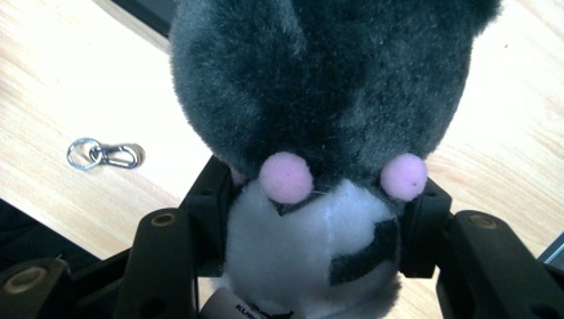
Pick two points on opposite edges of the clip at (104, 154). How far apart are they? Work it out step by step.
Actual size ≈ 7.5 cm
Opposite edges: (67, 154), (141, 154)
Size in pixels = 141 - 67 = 74 px
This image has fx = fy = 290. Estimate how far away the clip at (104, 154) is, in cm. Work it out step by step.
Distance = focal length · actual size / size in pixels = 290 · 7.5 / 74 = 29.4 cm
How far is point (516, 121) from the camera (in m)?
0.26
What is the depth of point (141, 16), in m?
0.25
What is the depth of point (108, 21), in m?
0.26
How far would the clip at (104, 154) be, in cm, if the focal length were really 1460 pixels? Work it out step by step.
Distance = focal length · actual size / size in pixels = 1460 · 7.5 / 74 = 148.0 cm
